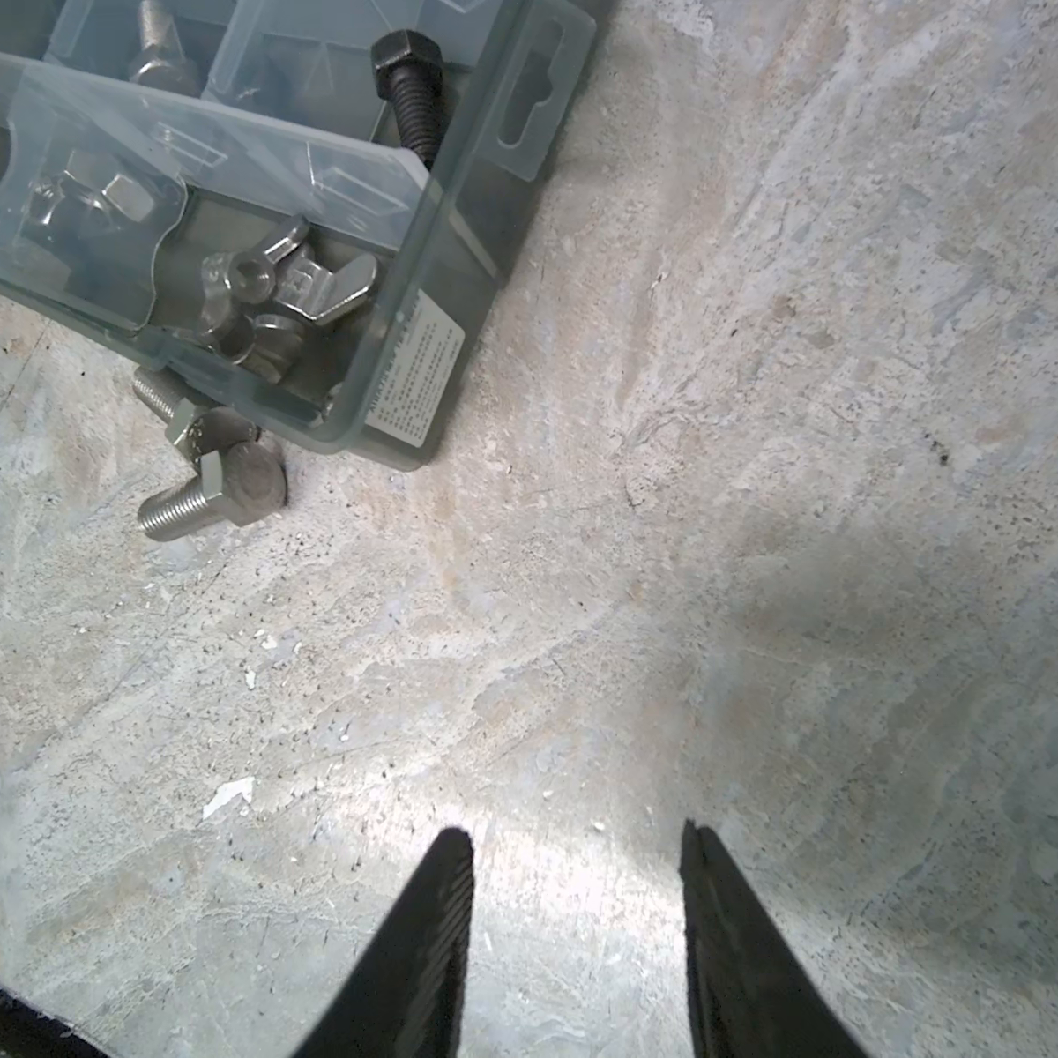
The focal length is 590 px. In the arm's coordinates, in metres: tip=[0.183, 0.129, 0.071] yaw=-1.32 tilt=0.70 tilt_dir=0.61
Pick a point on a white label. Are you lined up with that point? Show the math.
White label: pixel (409, 398)
Where the gripper would land if it went straight down: (634, 772)
Error right in the image ≈ -0.055 m
Error up in the image ≈ 0.092 m
Image right, in the arm's axes = (cos(yaw), sin(yaw)) = (cos(-1.32), sin(-1.32)) = (0.248, -0.969)
Image up, in the arm's axes = (-sin(yaw), cos(yaw)) = (0.969, 0.248)
Move = error right × image right + error up × image up = -0.055 × (0.248, -0.969) + 0.092 × (0.969, 0.248) = (0.076, 0.076) m
New position = tip + move = (0.183, 0.129) + (0.076, 0.076) = (0.259, 0.205) m
Length of the move = √(0.076² + 0.076²) = 0.107 m
Lined up (within 0.02 m)? 0.107 ≥ 0.02, so no
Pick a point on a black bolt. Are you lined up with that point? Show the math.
Black bolt: pixel (403, 53)
Where the gripper would land if it went straight down: (634, 772)
Error right in the image ≈ -0.063 m
Error up in the image ≈ 0.201 m
Image right, in the arm's axes = (cos(yaw), sin(yaw)) = (cos(-1.32), sin(-1.32)) = (0.248, -0.969)
Image up, in the arm's axes = (-sin(yaw), cos(yaw)) = (0.969, 0.248)
Move = error right × image right + error up × image up = -0.063 × (0.248, -0.969) + 0.201 × (0.969, 0.248) = (0.179, 0.111) m
New position = tip + move = (0.183, 0.129) + (0.179, 0.111) = (0.362, 0.240) m
Length of the move = √(0.179² + 0.111²) = 0.211 m
Lined up (within 0.02 m)? 0.211 ≥ 0.02, so no
